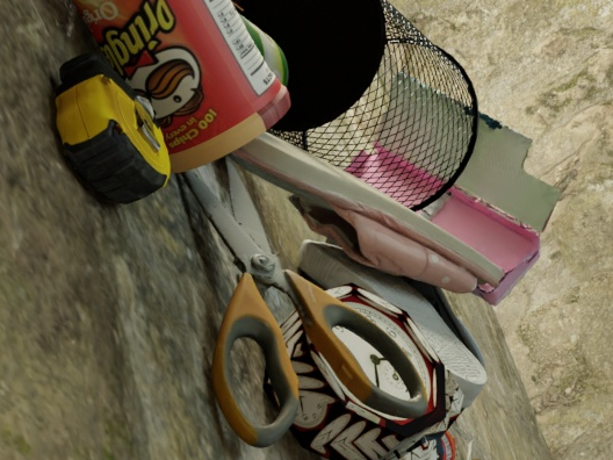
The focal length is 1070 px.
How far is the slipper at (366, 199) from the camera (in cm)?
83.0
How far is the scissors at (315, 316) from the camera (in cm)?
63.1
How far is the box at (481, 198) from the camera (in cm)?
105.1
